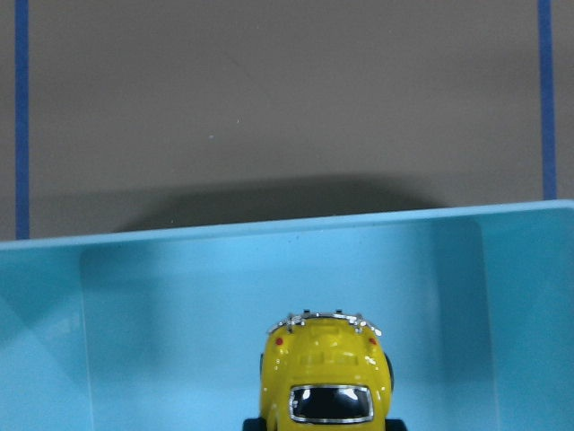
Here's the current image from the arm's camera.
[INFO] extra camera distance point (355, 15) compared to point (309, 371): 6.3 inches
